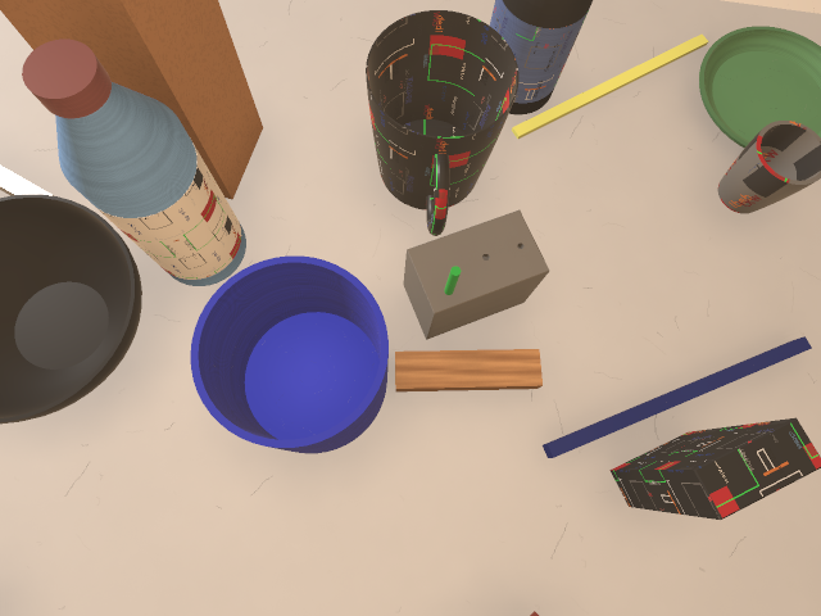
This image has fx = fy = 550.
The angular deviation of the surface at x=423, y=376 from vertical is 90°.
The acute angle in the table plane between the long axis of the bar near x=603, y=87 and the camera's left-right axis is 30°.
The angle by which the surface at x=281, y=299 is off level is 90°.
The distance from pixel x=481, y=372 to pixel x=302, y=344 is 13 cm.
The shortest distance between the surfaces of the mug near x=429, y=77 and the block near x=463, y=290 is 1 cm.
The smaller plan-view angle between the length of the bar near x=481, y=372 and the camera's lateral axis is 2°.
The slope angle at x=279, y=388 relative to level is 0°.
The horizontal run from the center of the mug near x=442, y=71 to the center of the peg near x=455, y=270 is 13 cm.
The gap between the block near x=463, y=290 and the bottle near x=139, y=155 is 12 cm.
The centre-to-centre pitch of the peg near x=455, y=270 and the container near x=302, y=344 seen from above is 10 cm.
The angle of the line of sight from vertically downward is 17°.
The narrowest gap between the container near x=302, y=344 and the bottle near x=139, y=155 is 5 cm.
